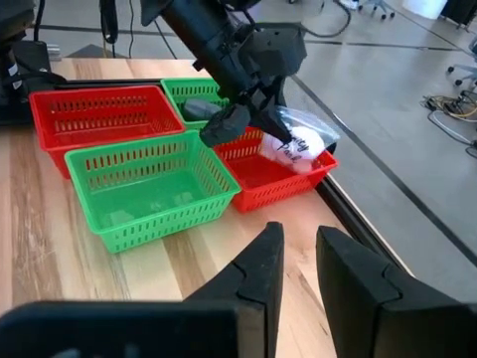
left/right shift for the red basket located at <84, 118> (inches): 10 to the left
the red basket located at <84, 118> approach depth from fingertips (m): 0.33
